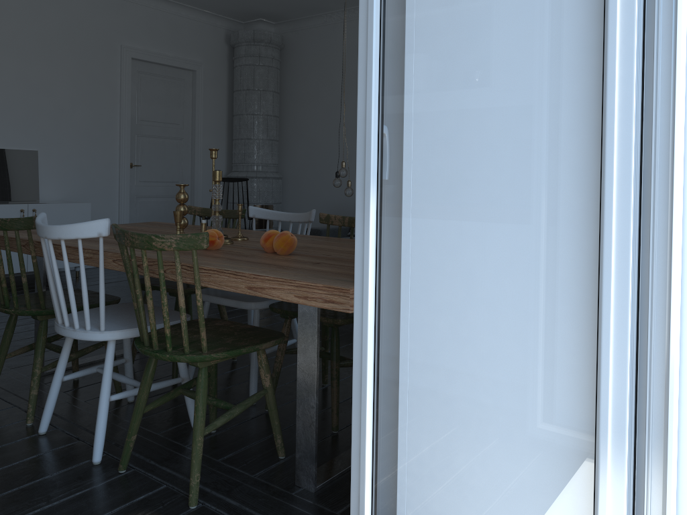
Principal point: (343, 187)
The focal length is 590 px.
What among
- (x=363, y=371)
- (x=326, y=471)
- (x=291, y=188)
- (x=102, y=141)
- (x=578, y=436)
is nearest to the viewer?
(x=363, y=371)

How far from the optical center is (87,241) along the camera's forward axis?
95.4 inches

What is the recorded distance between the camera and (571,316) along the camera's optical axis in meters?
16.1

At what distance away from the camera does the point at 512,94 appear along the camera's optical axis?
16.7m

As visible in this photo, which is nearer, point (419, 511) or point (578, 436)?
point (419, 511)

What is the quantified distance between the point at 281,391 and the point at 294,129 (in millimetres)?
5441

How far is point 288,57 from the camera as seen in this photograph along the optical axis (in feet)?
26.1

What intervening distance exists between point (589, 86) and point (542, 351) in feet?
24.3

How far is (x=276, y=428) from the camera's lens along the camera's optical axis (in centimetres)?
207

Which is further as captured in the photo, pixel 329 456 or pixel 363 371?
pixel 329 456

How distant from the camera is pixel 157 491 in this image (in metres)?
1.85

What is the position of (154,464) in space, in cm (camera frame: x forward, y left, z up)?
(202, 64, -95)

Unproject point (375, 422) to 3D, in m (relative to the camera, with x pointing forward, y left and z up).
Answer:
(7.75, -0.42, -3.09)

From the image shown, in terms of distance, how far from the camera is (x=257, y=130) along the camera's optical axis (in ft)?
24.8

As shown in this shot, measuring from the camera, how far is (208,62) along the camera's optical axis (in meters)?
7.63

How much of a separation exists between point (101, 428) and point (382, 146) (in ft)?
48.1

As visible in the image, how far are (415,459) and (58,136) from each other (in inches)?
483

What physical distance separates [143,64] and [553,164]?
1278 centimetres

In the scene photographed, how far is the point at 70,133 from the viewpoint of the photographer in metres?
6.18

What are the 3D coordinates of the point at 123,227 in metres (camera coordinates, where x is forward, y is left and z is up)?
(3.18, 1.18, -0.22)

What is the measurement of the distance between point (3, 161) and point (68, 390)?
374 cm

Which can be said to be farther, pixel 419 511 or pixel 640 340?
pixel 419 511

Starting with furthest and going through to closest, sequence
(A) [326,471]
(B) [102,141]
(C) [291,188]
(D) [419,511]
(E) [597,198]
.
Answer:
1. (E) [597,198]
2. (D) [419,511]
3. (C) [291,188]
4. (B) [102,141]
5. (A) [326,471]
